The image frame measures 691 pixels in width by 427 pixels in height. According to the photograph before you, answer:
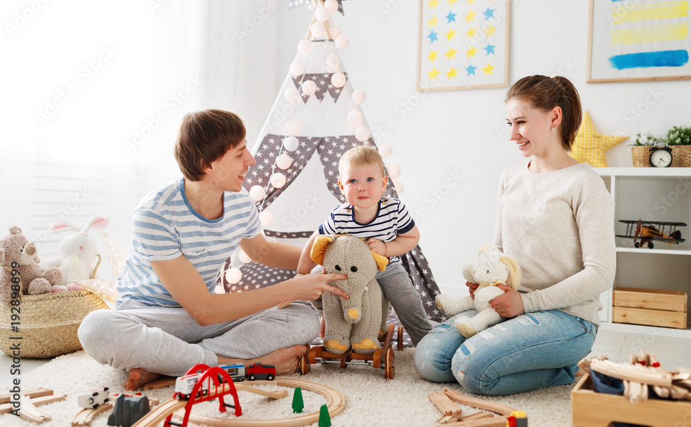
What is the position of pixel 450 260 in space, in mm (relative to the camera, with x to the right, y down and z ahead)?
(660, 294, 3148)

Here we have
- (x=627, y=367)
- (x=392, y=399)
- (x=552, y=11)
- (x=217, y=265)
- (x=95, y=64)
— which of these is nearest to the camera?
(x=627, y=367)

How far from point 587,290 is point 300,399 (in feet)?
2.72

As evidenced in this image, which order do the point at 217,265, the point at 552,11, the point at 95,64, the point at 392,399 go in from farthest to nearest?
1. the point at 552,11
2. the point at 95,64
3. the point at 217,265
4. the point at 392,399

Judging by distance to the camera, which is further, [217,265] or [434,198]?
[434,198]

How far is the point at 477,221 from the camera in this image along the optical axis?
3.07m

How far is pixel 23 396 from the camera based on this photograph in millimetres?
1308

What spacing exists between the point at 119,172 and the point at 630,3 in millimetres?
2792

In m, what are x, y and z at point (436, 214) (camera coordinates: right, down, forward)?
(0.57, 0.00, 3.17)

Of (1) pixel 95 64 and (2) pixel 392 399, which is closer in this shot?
(2) pixel 392 399

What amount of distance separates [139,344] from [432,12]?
2.61 metres

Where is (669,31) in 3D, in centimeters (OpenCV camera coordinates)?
(171, -96, 265)

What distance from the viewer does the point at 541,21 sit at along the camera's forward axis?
291cm

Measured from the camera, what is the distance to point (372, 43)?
330 centimetres

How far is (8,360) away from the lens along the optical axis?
69.0 inches

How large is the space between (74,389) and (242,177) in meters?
0.77

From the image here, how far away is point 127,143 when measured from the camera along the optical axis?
7.70 ft

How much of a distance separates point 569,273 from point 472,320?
12.3 inches

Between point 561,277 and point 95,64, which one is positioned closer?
point 561,277

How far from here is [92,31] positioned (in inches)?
84.5

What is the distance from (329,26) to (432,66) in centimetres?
104

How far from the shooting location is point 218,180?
154cm

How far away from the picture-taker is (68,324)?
5.84ft
